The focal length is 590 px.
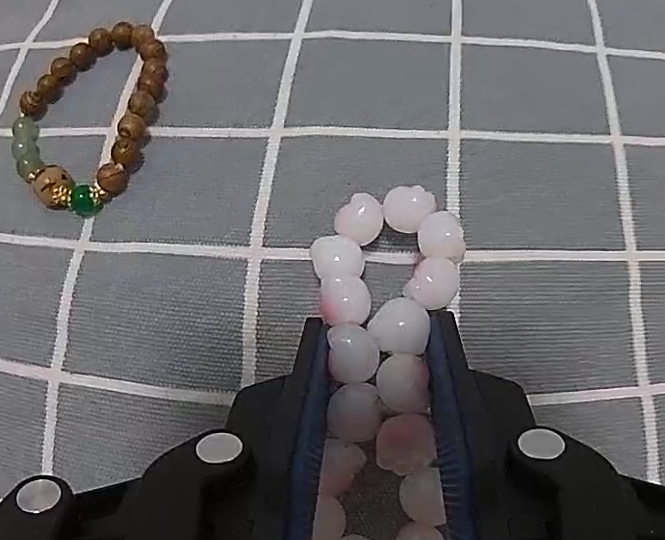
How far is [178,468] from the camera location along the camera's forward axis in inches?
2.92

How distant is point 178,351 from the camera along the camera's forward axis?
0.141 m

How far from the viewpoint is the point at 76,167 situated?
0.527 ft

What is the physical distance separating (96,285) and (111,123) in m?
0.051

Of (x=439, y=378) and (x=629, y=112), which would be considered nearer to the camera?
(x=439, y=378)

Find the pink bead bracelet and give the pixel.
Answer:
(385, 257)

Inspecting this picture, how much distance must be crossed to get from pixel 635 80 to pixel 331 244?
0.114 meters

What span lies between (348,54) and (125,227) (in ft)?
0.276

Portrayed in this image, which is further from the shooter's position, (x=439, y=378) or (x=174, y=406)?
(x=174, y=406)

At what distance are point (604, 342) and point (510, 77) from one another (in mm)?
84

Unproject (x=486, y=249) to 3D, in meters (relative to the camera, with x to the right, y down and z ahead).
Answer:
(0.039, -0.005, 0.147)

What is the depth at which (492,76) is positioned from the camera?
0.168 m

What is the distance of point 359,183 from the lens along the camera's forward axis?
155mm

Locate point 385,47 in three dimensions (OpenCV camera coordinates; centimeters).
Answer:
(1.6, -6.8, 17.3)

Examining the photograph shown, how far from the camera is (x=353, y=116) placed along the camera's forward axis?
0.537 ft

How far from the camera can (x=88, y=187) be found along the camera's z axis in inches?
6.01

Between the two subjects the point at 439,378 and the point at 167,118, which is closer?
the point at 439,378

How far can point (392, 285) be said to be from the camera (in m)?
0.142
